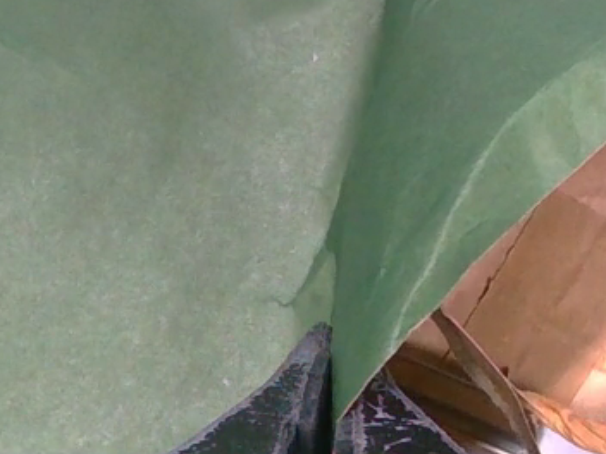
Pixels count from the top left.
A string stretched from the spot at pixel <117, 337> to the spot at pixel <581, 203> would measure 0.141 m.
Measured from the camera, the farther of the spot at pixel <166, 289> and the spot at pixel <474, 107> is the spot at pixel <166, 289>.
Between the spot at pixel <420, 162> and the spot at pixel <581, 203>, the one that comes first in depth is the spot at pixel <420, 162>.
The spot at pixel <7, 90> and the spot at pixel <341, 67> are 0.101 m apart.
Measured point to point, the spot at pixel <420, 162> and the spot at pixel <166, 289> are 0.105 m apart.
